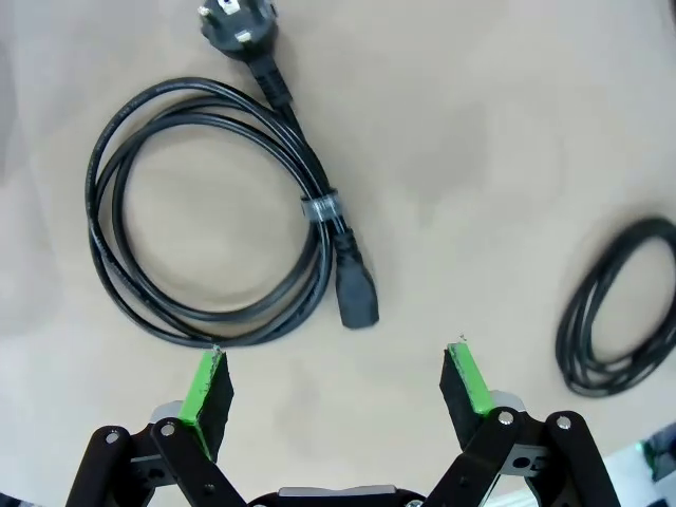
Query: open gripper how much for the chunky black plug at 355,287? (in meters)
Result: Maybe 0.019 m.
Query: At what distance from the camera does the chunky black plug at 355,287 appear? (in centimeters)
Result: 20.7 cm or so.
